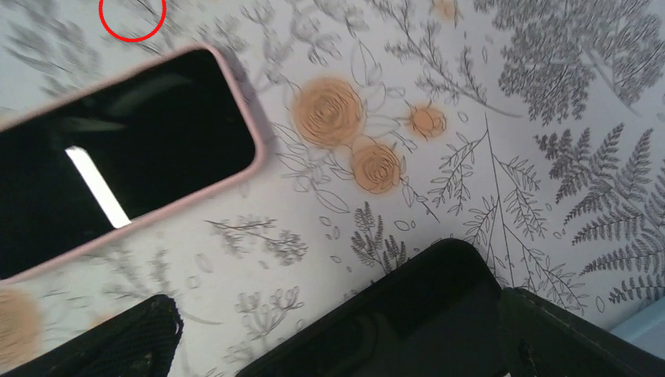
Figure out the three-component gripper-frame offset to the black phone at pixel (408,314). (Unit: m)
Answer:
right: 0.036 m, down: 0.063 m and forward: 0.062 m
